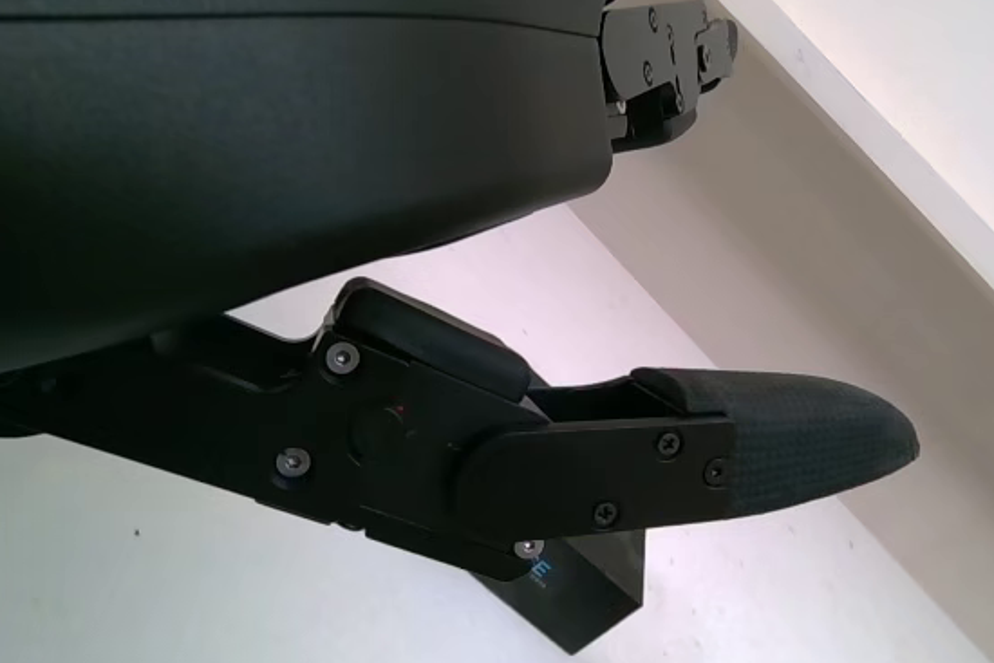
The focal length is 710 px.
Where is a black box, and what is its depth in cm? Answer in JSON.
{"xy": [581, 589], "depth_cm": 23.6}
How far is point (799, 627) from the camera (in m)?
0.367
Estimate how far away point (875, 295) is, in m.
0.544
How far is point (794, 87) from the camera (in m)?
0.504
